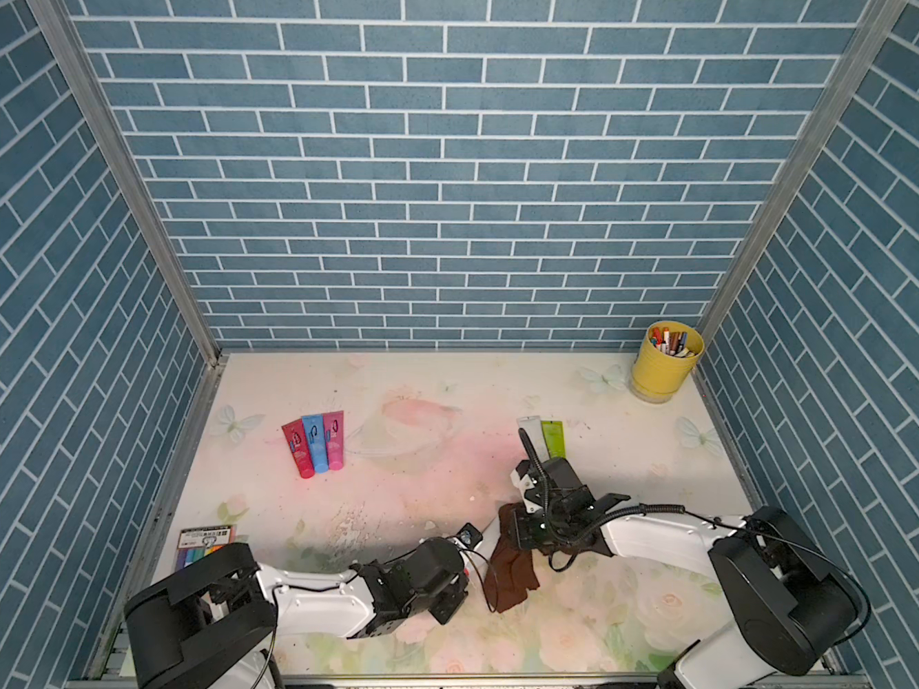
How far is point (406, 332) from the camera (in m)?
1.233
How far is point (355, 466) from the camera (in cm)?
103.3
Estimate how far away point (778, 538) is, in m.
0.487
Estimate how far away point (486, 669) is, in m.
0.795
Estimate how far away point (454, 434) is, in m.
1.087
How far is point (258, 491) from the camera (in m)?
1.001
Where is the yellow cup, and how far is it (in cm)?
(669, 349), 109.5 cm
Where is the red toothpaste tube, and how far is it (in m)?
(295, 434), 1.061 m
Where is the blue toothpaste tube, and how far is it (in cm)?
(313, 424), 108.0 cm
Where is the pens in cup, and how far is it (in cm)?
(674, 342), 109.3 cm
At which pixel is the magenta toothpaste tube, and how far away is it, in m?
(333, 422), 1.081 m
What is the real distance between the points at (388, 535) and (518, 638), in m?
0.284
